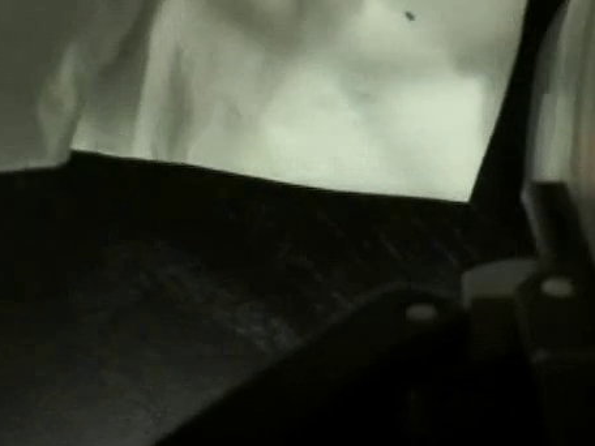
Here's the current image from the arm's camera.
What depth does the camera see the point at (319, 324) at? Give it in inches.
around 9.5 in

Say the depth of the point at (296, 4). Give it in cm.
around 22.4 cm

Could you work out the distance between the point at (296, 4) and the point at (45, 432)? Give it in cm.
around 11.5 cm

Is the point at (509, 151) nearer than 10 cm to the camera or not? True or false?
false

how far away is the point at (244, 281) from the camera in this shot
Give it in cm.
around 23.6 cm

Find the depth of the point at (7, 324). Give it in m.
around 0.229 m

